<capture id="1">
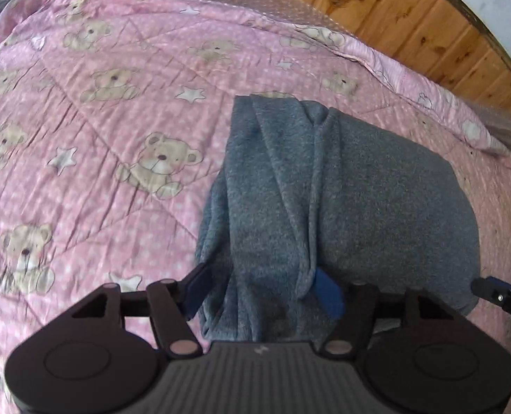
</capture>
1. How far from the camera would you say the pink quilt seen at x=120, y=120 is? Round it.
0.20 meters
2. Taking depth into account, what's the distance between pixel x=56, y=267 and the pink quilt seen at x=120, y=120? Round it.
0.13 meters
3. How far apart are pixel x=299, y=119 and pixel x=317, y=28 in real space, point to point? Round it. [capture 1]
0.27 meters
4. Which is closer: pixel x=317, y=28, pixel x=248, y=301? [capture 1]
pixel x=248, y=301
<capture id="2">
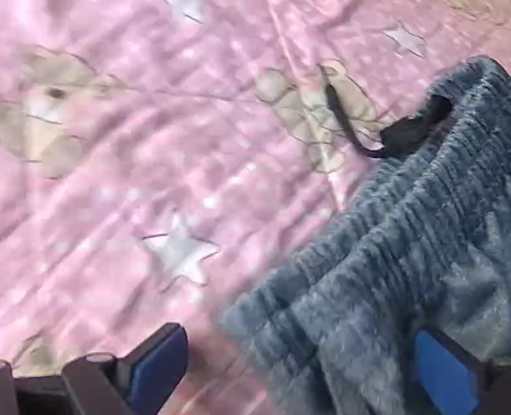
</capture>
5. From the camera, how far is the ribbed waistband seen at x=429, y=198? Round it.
0.17 meters
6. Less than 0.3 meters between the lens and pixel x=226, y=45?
yes
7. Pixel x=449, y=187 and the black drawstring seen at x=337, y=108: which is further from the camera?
the black drawstring seen at x=337, y=108
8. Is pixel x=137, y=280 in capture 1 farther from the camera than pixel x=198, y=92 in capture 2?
no
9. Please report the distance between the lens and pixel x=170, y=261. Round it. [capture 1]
0.16 meters
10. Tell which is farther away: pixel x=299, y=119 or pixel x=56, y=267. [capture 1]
pixel x=299, y=119
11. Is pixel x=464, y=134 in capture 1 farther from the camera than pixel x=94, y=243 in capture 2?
yes
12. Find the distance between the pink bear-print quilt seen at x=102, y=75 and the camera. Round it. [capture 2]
0.20 meters
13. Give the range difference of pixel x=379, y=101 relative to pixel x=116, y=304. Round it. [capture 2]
0.07 meters
